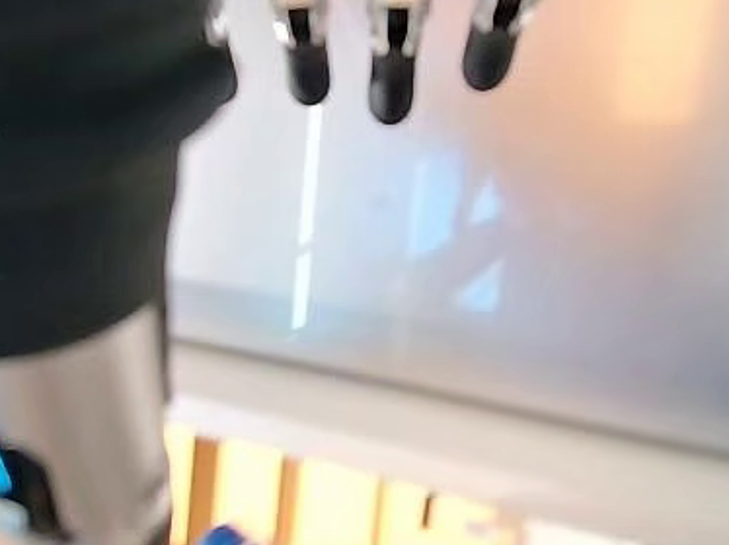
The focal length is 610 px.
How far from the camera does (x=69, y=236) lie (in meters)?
0.070

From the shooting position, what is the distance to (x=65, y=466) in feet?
0.308

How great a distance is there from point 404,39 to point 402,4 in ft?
0.041

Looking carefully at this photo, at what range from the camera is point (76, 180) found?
0.214 ft

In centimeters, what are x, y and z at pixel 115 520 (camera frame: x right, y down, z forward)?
(-4.4, 4.4, 10.7)

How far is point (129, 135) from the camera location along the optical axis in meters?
0.065

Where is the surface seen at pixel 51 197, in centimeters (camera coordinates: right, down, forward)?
(-3.5, -0.8, 6.5)

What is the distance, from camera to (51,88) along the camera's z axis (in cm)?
5.9

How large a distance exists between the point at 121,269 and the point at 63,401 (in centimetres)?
2.4

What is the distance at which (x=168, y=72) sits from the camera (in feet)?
0.214

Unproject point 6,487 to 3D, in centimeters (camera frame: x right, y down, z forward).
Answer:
(-5.7, 3.4, 9.4)

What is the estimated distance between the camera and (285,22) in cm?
16.1

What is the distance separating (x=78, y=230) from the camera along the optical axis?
0.229 ft

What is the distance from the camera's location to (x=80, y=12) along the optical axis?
0.055 m

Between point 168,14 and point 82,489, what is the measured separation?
7.7 cm
